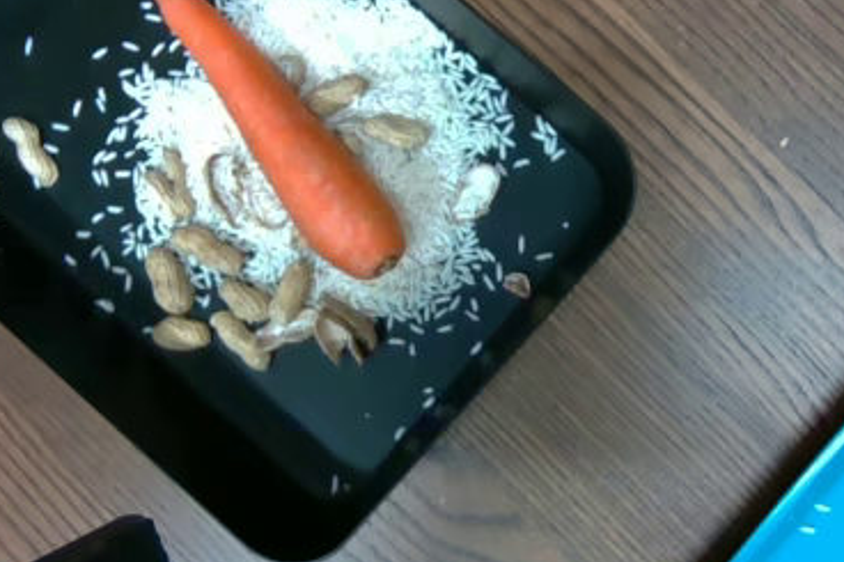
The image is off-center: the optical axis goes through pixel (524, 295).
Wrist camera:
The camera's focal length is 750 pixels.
What would the coordinates of the carrot be in the camera's reference frame (x right, y down, z forward), in cm? Answer: [-5.7, -2.5, 23.7]
